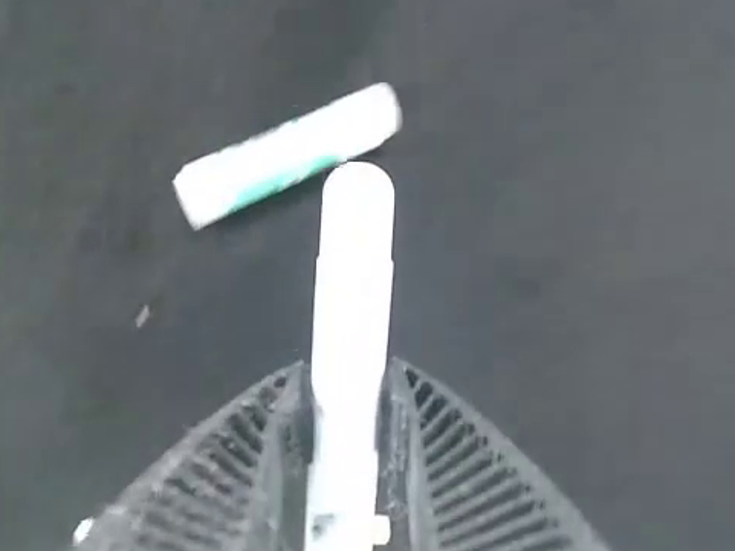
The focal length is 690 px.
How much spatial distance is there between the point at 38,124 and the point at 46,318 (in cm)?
7.3

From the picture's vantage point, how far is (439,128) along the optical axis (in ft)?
0.946

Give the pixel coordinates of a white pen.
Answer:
(350,287)

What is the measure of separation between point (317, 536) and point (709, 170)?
25.3cm

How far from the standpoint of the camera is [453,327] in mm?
275

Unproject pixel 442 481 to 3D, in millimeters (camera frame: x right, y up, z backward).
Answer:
(11, -30, -100)

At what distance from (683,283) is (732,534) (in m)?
0.103

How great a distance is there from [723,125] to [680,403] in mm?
126

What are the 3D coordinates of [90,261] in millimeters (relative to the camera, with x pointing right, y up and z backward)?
(-102, 5, -259)

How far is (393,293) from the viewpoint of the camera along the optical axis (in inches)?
10.77

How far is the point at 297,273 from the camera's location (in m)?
0.269

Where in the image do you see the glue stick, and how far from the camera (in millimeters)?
(289, 156), 274 millimeters

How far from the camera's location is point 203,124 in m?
0.274

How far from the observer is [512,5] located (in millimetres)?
304

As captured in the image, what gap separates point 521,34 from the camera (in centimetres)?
30.2

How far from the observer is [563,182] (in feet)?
0.957
